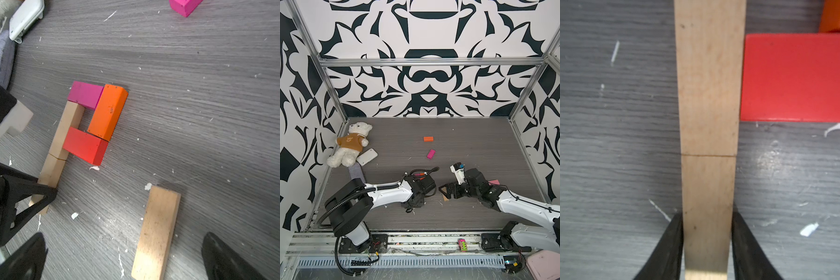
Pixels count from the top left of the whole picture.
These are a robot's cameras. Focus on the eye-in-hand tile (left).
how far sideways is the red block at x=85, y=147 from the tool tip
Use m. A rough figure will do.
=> Centering the tool tip on the red block at x=85, y=147 calls for a sideways translation of 0.05 metres to the left.
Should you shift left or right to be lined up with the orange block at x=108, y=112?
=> To bring the tool in line with the orange block at x=108, y=112, nudge it left.
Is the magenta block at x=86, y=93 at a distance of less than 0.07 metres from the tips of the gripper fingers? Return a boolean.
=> False
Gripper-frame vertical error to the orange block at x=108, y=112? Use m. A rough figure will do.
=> According to the wrist camera, the orange block at x=108, y=112 sits relative to the claw's center line at 0.03 metres up.
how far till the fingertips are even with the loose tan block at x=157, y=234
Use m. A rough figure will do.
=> Projected onto the approach axis, the distance from the fingertips to the loose tan block at x=157, y=234 comes to 0.03 metres.
